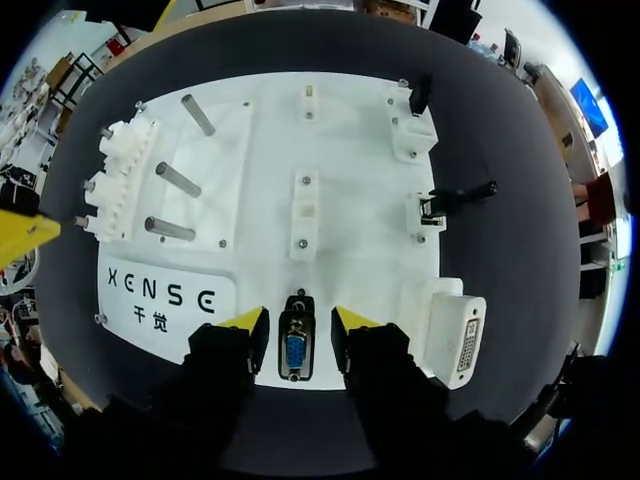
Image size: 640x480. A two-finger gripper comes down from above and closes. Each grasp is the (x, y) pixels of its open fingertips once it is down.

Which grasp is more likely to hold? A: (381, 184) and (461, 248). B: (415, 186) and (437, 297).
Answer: A

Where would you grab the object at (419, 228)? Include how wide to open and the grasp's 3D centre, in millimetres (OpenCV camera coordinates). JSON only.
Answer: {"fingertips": [[408, 161], [436, 269]], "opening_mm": 72, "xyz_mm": [73, -13, 118]}

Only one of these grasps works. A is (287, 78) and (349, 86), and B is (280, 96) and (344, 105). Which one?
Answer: B

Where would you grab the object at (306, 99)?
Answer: [[289, 100], [331, 105]]

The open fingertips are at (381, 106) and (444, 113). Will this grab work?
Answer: Yes

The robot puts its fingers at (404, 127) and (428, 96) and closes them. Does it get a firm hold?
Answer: Yes

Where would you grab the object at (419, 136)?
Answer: [[381, 100], [444, 119]]

